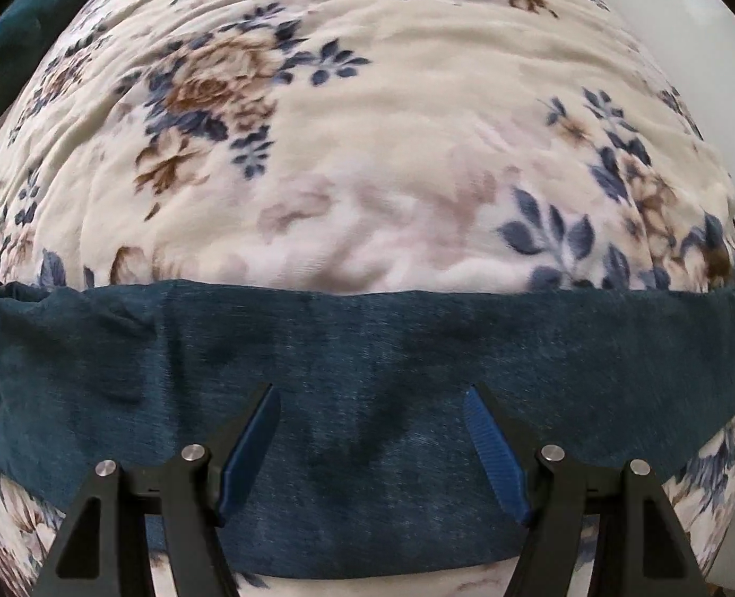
line length pixel (487, 526) to pixel (430, 165) (metres)	0.188
lens-to-pixel (366, 492) distance (metres)	0.125
additional distance pixel (443, 164) beyond pixel (487, 526) (metres)	0.043
dist pixel (178, 264) to pixel (240, 203) (metres)	0.047
pixel (366, 492) ↔ pixel (207, 172) distance (metres)	0.191
